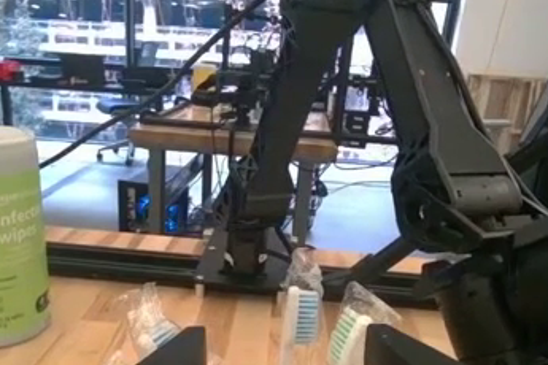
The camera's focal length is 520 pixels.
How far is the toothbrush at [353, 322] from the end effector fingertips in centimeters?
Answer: 12.9 cm
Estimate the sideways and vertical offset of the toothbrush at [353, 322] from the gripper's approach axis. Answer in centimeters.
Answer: right by 3.8 cm and down by 5.2 cm
